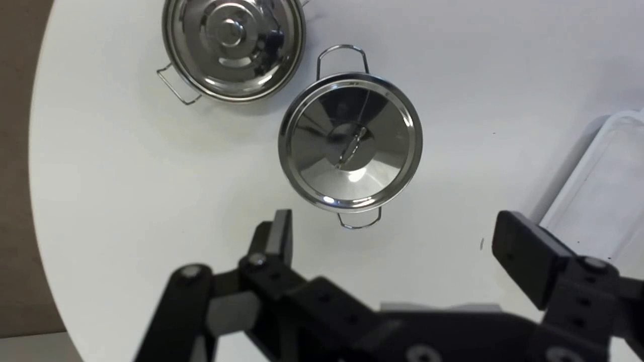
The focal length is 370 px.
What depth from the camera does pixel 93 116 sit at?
319 mm

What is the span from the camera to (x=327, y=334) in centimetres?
8.3

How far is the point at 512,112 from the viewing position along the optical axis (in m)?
0.316

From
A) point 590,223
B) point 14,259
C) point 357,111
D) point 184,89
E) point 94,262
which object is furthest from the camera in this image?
point 14,259

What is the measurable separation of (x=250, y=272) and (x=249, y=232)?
0.246 m

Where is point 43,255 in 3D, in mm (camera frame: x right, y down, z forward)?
(-275, 72, 363)

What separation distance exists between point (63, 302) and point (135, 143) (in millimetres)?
195

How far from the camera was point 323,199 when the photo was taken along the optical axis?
0.878ft

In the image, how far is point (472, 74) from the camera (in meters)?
0.307

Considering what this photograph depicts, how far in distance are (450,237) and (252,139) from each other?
0.205m

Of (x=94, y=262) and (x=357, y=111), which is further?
(x=94, y=262)

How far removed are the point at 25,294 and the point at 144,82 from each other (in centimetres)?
128.0

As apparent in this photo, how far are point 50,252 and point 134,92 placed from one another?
0.611 feet

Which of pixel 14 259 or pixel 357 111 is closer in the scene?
pixel 357 111

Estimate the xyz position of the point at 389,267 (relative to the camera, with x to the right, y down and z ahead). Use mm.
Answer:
(65, 84, 362)

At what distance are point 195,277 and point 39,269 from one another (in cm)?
138.9

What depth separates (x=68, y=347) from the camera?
1141mm

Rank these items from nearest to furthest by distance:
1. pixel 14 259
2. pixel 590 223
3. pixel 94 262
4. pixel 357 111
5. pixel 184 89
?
pixel 357 111
pixel 184 89
pixel 590 223
pixel 94 262
pixel 14 259

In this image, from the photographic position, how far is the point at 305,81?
0.308 metres

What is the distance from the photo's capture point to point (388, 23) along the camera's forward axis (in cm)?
29.5

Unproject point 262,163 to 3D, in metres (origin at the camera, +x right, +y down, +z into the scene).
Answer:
(-0.055, -0.017, 0.330)

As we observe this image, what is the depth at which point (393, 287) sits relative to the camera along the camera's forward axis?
36.9 centimetres

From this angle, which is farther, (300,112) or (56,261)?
(56,261)
